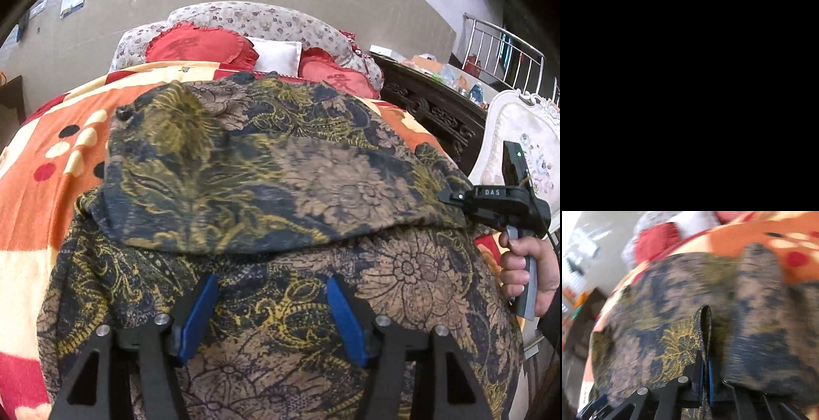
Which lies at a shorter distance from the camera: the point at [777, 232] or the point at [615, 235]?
the point at [777, 232]
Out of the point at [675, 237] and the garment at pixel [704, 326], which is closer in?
the garment at pixel [704, 326]
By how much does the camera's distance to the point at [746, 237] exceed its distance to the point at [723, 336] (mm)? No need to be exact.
51 millimeters
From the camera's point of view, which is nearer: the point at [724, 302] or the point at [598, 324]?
the point at [724, 302]
